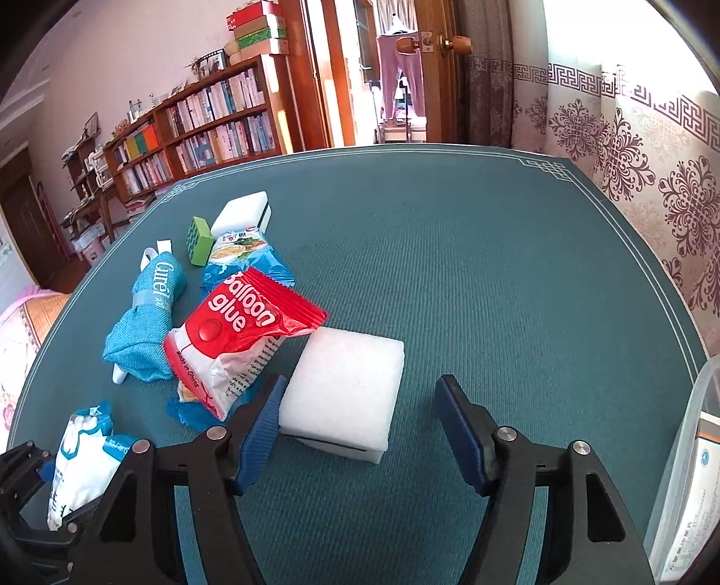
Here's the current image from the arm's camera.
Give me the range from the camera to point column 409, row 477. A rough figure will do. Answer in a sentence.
Point column 409, row 477 has a depth from the camera of 4 in.
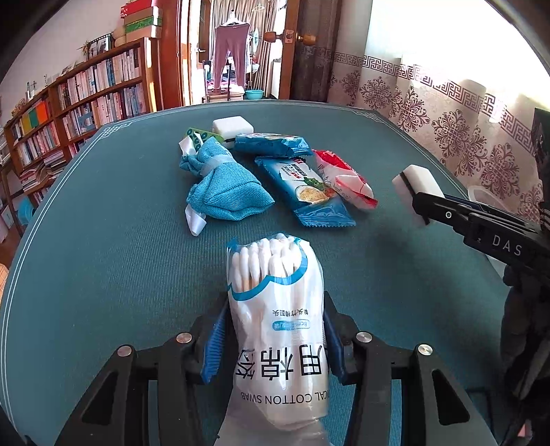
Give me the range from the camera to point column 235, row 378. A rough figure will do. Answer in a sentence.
Point column 235, row 378 has a depth from the camera of 3 in.
